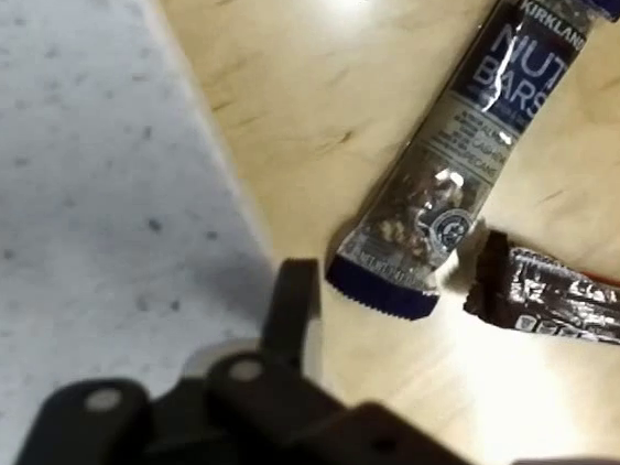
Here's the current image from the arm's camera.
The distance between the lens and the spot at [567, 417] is 13.8 inches.
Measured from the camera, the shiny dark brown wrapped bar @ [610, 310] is 12.3 inches away.
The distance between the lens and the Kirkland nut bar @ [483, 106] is 11.7 inches.
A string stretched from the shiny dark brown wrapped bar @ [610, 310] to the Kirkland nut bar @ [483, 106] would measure 3.8 inches.
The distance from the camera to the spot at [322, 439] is 3.6 inches.
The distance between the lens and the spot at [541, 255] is 12.2 inches.
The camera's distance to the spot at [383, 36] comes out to 12.0 inches.
